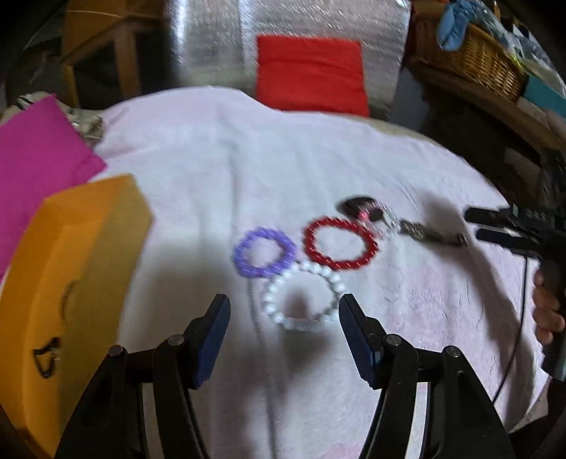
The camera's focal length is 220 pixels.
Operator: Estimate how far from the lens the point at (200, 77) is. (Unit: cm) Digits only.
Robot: 68.0
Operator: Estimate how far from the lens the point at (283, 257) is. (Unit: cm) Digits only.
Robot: 18.6
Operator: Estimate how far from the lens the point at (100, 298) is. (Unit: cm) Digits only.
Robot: 11.8
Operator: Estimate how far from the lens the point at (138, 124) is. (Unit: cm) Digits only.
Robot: 38.1
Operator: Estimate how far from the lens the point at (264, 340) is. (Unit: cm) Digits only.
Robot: 14.4
